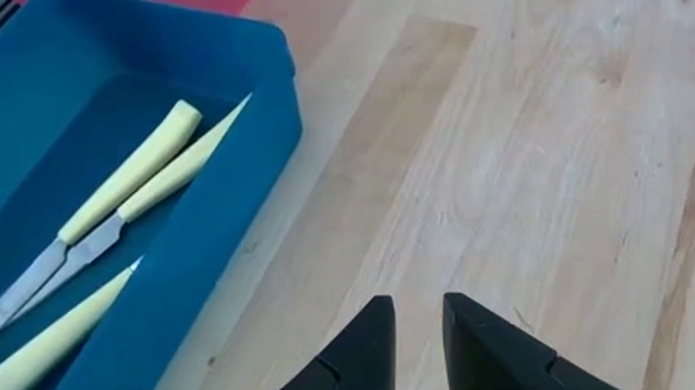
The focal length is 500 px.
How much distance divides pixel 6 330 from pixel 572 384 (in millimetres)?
312

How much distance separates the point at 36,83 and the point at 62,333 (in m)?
0.17

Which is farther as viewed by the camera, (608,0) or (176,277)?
(608,0)

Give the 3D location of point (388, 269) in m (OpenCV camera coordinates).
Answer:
(0.021, 0.039, 0.255)

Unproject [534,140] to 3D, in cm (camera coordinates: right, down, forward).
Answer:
(10.5, -3.0, 27.7)

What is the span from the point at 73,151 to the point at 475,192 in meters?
0.27

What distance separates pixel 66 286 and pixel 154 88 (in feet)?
0.48

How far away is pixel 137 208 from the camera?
11.53 inches

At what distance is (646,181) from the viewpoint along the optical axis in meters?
0.25

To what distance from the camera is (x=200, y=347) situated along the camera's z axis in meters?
0.25

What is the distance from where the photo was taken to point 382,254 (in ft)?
0.85

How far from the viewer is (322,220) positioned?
27.7 centimetres

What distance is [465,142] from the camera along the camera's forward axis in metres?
0.29

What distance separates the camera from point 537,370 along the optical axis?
0.07 m

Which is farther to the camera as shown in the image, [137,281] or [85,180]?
[85,180]

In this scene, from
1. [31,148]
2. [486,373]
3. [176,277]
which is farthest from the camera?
[31,148]

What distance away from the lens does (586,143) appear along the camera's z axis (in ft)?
0.88

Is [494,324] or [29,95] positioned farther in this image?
[29,95]

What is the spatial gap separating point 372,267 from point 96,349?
0.427 ft

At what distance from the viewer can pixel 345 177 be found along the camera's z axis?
11.39 inches

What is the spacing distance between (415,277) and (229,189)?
104mm

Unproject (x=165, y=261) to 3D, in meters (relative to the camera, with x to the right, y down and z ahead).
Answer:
(-0.081, 0.030, 0.224)

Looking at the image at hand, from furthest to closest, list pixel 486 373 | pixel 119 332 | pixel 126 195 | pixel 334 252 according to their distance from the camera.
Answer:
pixel 126 195, pixel 334 252, pixel 119 332, pixel 486 373
